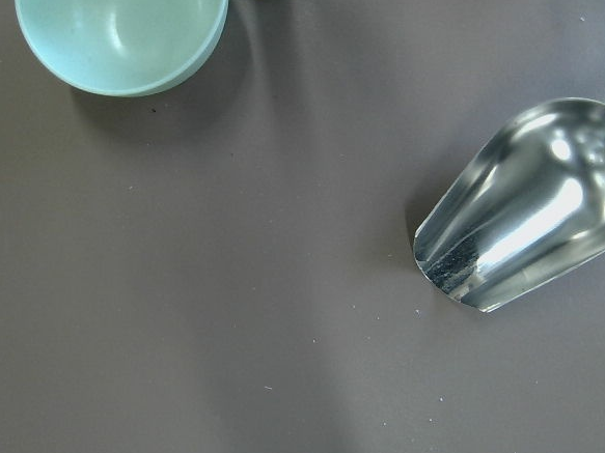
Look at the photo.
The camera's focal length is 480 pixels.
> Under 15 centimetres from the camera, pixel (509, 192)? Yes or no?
no
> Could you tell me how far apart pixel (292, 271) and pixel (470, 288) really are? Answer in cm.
approx 12.0 centimetres
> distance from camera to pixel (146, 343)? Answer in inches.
Roughly 13.8 inches from the viewpoint.
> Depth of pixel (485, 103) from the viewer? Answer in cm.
Somewhere near 32.5 centimetres.
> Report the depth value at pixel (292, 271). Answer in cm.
I'd say 34.0 centimetres.
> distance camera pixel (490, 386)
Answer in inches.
13.1 inches.
